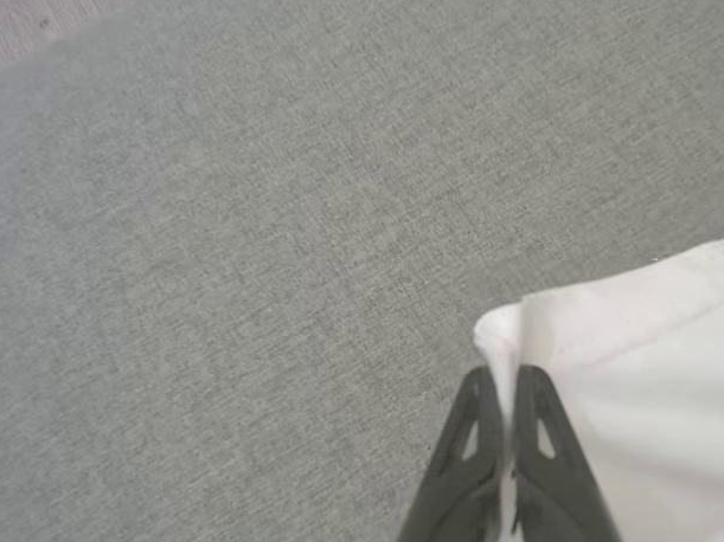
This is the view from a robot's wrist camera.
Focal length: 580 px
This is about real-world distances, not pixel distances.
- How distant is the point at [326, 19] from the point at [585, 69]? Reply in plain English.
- Roughly 0.092 m in a straight line.
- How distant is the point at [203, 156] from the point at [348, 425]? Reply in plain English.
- Roughly 0.102 m in a straight line.
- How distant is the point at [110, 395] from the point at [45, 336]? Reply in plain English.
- Roughly 0.030 m in a straight line.
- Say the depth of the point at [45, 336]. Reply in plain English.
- 0.200 m, roughly.
